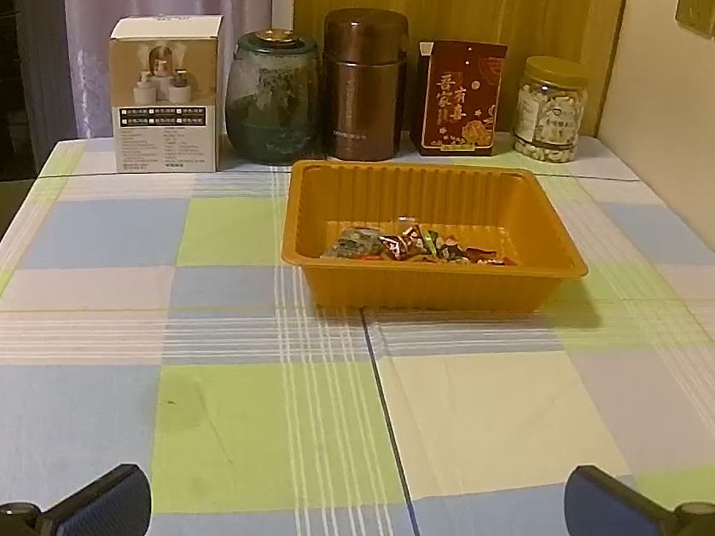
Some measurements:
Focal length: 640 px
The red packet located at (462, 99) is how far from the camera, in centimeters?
Roughly 81.8 cm from the viewpoint.
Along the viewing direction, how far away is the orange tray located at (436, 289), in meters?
0.563 m.
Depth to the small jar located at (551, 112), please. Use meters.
Roughly 0.840 m.
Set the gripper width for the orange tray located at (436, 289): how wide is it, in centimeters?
I'd estimate 27.3 cm.
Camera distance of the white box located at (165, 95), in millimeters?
Around 714 mm.
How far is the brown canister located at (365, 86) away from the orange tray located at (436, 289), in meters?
About 0.354 m apart.
